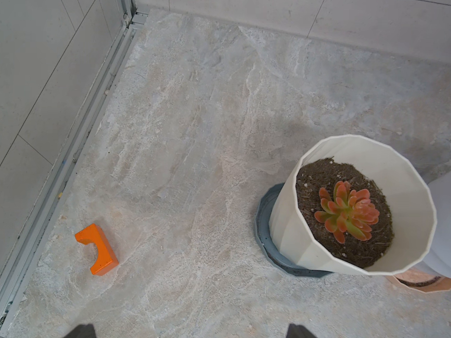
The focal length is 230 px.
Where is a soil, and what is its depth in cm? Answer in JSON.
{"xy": [322, 173], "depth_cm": 27.8}
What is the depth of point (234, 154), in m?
0.384
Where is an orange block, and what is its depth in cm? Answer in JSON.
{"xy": [92, 234], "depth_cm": 31.2}
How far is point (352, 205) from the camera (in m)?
0.247
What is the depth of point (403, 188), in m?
0.245
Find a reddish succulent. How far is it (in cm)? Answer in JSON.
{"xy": [350, 213], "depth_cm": 24.5}
